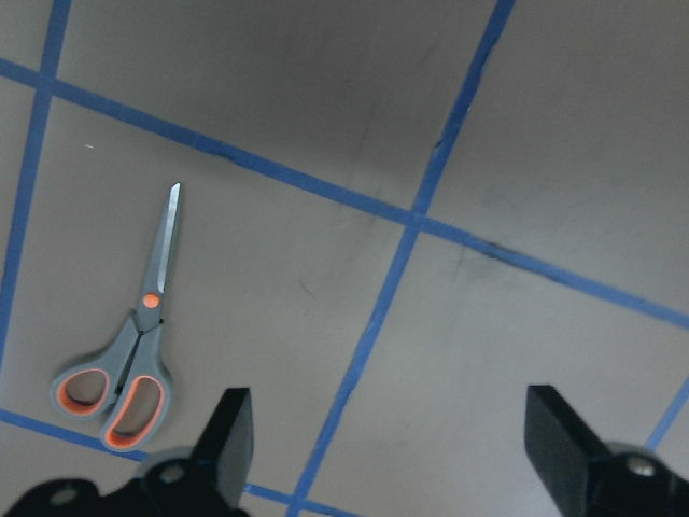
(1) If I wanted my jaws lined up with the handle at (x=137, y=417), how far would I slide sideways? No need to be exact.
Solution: left: 17 centimeters
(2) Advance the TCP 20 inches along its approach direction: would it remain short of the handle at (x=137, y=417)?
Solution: nope
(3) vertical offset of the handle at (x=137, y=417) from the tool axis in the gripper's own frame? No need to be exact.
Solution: down: 8 centimeters
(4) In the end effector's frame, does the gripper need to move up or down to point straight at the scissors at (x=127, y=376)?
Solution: down
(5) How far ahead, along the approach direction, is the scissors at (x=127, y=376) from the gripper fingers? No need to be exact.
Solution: 19 centimeters
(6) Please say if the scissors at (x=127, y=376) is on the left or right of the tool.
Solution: left
